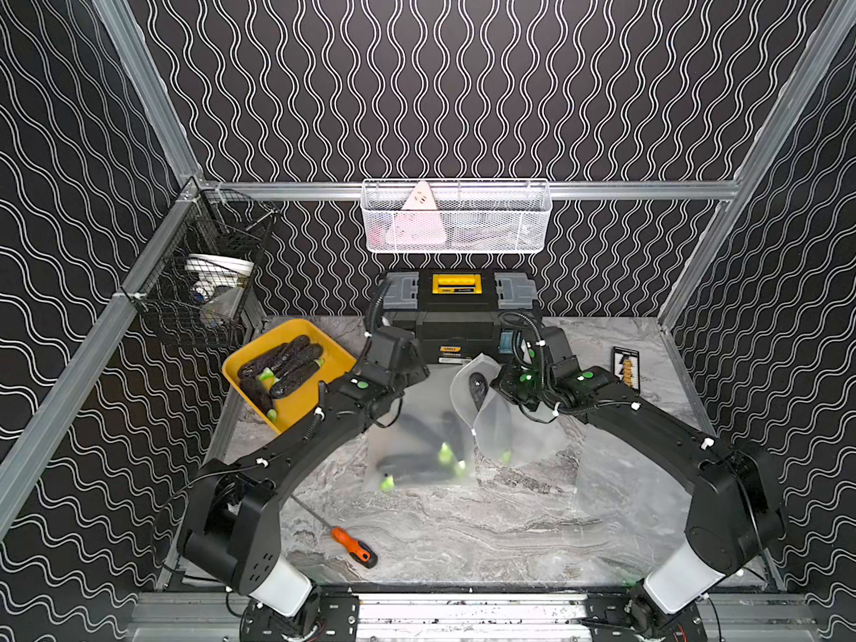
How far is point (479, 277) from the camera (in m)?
1.072
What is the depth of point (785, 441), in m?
0.818
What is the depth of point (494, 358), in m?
0.910
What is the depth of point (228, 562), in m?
0.447
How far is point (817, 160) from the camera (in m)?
0.766
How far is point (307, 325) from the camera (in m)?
1.129
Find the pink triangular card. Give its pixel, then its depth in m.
(419, 222), 0.883 m
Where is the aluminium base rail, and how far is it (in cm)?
(162, 621), 77.3 cm
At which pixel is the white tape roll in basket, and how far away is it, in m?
(209, 270), 0.805 m
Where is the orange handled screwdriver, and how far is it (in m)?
(359, 551), 0.810 m
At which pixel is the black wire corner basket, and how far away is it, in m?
(198, 279), 0.885 m
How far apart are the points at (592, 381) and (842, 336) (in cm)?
43.5
